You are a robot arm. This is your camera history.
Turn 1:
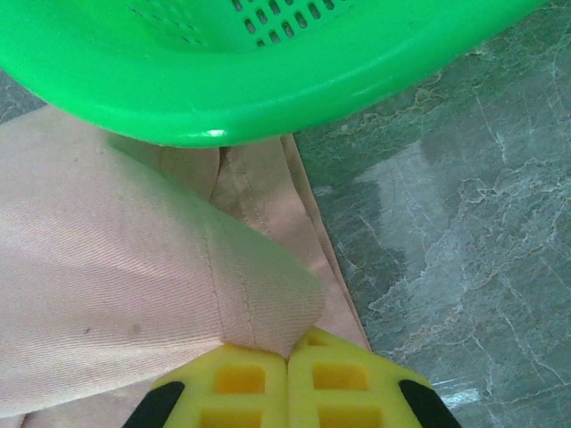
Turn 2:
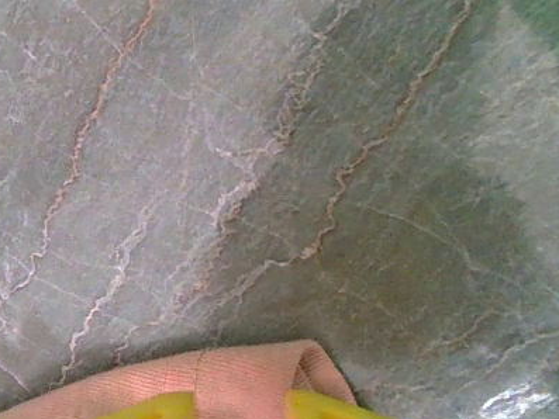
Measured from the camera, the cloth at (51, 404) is 0.120 m away.
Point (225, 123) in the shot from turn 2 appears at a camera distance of 0.099 m.
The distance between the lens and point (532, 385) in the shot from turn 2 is 0.101 m.
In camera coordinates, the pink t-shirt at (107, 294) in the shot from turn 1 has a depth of 0.106 m.
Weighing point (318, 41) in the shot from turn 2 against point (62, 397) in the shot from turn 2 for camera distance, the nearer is point (318, 41) in the shot from turn 2.
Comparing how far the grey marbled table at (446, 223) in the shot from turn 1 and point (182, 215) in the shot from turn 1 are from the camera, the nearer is point (182, 215) in the shot from turn 1.
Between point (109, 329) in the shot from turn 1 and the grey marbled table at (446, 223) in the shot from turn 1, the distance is 0.130 m.
